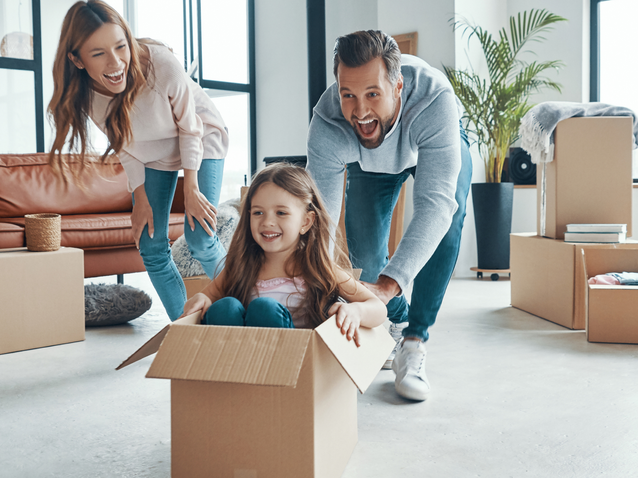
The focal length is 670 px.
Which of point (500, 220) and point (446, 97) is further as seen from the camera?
point (500, 220)

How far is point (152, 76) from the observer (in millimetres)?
1777

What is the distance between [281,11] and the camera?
579 cm

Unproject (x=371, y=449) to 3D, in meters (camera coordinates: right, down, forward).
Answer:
(0.10, 0.42, 1.37)

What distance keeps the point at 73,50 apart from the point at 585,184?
210 cm

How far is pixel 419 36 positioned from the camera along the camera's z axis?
434 centimetres

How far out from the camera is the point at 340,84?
1438mm

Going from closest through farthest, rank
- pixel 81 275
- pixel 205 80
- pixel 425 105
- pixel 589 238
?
1. pixel 425 105
2. pixel 81 275
3. pixel 589 238
4. pixel 205 80

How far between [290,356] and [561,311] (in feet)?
6.53

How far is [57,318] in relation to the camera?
230 centimetres

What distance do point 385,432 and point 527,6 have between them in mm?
3827

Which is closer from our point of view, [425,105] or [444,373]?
[425,105]

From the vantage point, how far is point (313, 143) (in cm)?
163

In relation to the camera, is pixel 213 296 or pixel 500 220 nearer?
pixel 213 296

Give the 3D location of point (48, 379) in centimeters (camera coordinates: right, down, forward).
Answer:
(-77, 40, 186)

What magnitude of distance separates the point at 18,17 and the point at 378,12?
2513 mm

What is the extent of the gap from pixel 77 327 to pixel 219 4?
4194 millimetres

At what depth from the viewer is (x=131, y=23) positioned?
5.61m

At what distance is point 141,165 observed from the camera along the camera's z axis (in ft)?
6.31

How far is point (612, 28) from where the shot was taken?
455cm

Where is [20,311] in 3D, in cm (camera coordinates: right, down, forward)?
(-101, 25, 219)

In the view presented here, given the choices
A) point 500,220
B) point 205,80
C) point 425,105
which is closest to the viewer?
point 425,105

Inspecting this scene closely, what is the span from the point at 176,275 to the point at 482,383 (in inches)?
37.0
